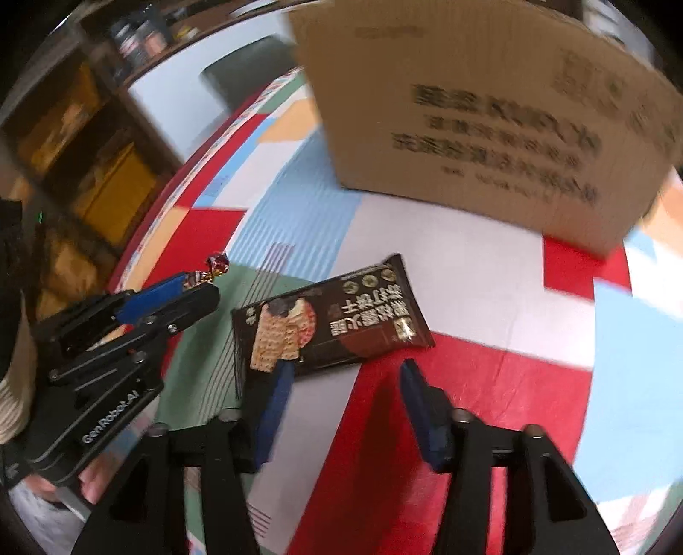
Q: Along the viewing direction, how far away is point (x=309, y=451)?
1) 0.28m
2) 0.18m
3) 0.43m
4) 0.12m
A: 4
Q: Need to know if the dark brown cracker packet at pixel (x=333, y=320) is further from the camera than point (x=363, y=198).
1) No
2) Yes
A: 1
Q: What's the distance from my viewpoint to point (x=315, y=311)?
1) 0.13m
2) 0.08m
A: 1
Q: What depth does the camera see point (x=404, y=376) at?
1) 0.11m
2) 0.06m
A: 1
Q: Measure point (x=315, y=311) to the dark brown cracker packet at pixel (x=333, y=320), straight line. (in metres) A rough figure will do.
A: 0.01m.
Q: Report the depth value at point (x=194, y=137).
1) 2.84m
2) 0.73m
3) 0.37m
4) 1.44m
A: 2
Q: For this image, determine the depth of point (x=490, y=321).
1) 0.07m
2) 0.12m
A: 2
